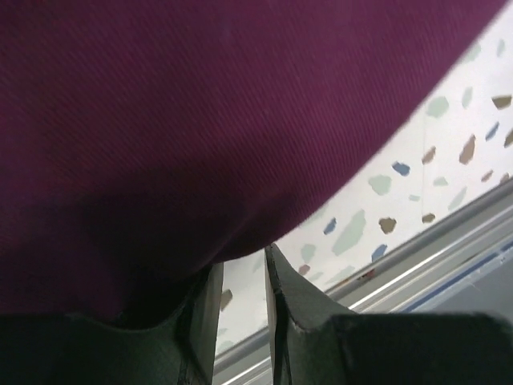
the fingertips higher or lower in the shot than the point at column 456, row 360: Higher.
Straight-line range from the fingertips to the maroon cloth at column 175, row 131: 7.2 cm.
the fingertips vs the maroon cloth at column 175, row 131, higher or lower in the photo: Lower.
